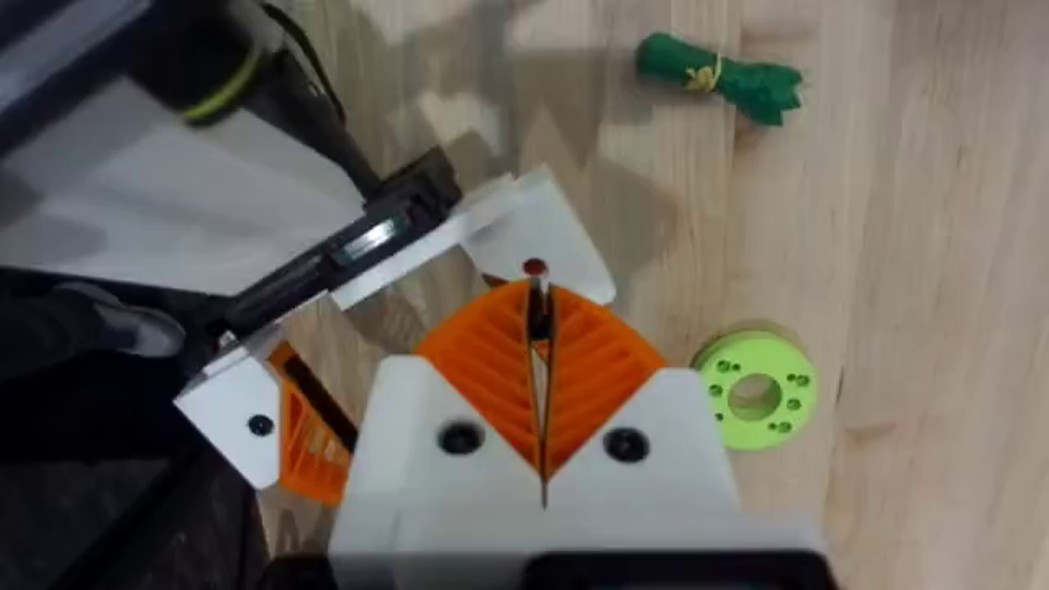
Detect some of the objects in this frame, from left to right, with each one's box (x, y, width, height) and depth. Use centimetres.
1. green cloth bundle: [636, 33, 166, 93], 35.6 cm
2. lime green plastic disc: [692, 331, 126, 118], 44.0 cm

